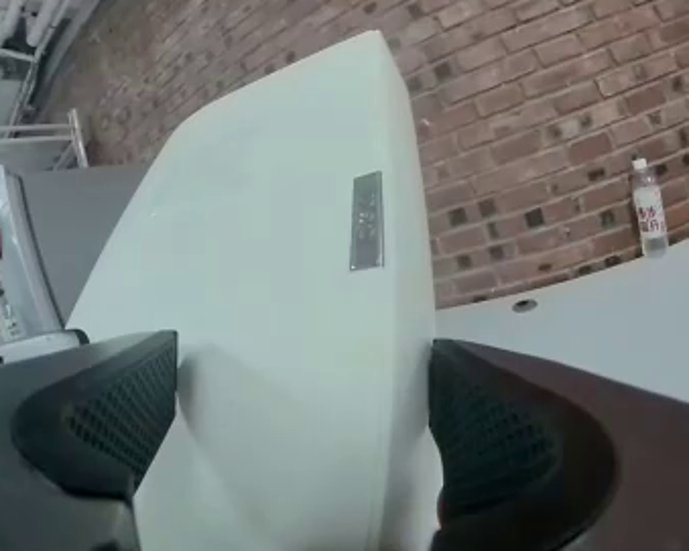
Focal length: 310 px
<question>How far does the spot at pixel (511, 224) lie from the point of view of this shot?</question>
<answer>72.6 centimeters</answer>
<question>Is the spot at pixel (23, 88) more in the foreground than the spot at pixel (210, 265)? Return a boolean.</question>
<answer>false</answer>
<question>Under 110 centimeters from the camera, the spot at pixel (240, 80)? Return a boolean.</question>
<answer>true</answer>
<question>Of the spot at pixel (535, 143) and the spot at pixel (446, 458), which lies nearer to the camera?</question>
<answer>the spot at pixel (446, 458)</answer>
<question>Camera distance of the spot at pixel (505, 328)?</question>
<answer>66.8 centimeters</answer>
